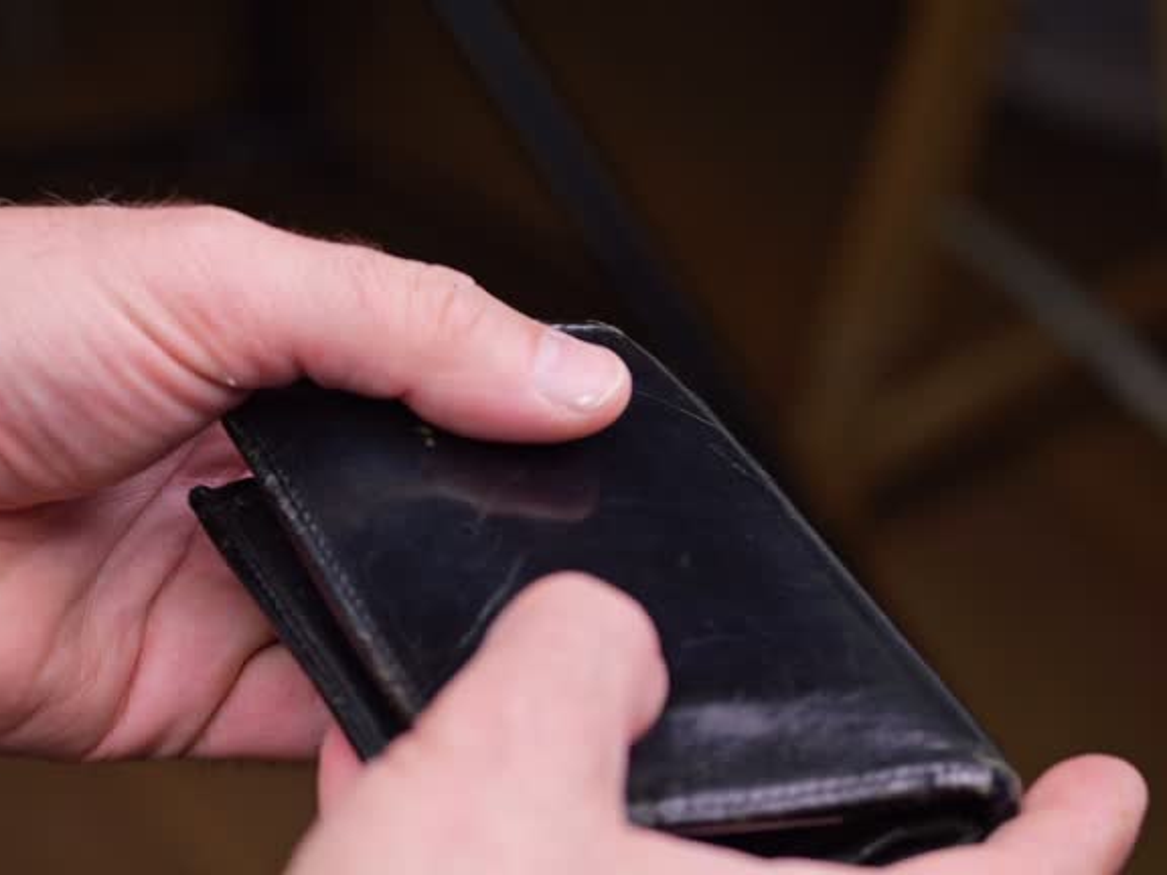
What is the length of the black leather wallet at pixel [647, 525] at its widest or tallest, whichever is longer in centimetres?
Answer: 11.5 centimetres.
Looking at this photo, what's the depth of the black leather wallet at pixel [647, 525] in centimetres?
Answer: 40.5 centimetres.
